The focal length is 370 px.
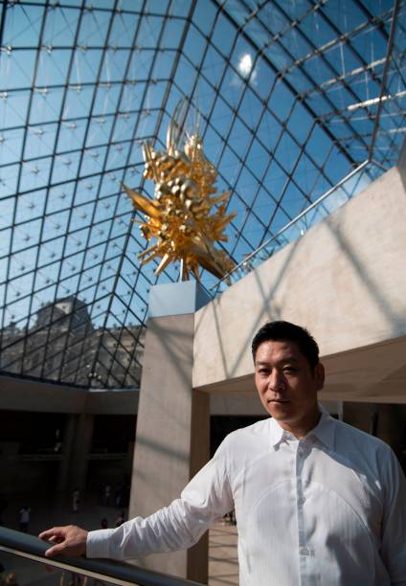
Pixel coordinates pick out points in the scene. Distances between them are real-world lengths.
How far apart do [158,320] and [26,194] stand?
14279mm

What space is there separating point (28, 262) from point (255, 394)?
1750 cm

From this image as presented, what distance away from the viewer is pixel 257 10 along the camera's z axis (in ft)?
58.5

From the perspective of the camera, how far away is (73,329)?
2684 centimetres

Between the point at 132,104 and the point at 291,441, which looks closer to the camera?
the point at 291,441

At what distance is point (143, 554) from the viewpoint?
1198 millimetres

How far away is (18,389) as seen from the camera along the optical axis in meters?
18.0

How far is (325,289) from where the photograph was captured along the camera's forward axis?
3.85m

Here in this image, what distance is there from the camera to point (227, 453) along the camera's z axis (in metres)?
1.31

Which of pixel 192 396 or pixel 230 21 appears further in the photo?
pixel 230 21

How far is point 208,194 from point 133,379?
22491mm

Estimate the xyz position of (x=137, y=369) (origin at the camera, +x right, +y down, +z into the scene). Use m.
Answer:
(-5.12, 5.94, 29.00)

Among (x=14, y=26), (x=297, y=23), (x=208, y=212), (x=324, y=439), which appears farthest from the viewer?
(x=297, y=23)

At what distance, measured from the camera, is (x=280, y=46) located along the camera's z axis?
18.7 meters

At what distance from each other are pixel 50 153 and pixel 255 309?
16615 mm

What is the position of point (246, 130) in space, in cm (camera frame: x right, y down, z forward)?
(265, -986, 2256)

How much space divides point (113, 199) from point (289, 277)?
71.4ft

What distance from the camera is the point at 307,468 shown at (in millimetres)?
1146

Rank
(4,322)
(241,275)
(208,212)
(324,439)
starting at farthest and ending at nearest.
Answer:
1. (4,322)
2. (208,212)
3. (241,275)
4. (324,439)

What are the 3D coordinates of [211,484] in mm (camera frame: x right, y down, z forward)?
(29, 677, 1316)

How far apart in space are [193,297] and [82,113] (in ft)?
50.1

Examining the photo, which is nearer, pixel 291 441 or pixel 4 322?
pixel 291 441

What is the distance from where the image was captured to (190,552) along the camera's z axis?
5410 millimetres
